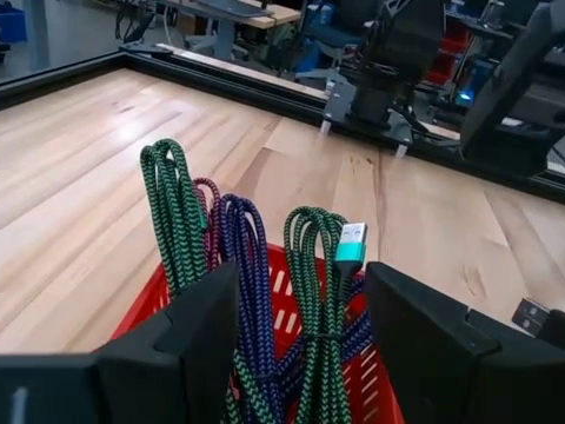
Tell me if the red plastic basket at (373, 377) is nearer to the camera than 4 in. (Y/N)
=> N.
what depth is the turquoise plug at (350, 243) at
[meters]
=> Its depth is about 0.19 m.
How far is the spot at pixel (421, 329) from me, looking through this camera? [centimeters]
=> Roughly 8 cm from the viewpoint.
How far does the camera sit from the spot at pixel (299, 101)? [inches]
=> The depth is 22 in.
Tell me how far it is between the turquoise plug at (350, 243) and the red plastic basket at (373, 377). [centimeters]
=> 6 cm
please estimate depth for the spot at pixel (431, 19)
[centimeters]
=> Looks like 44 cm.
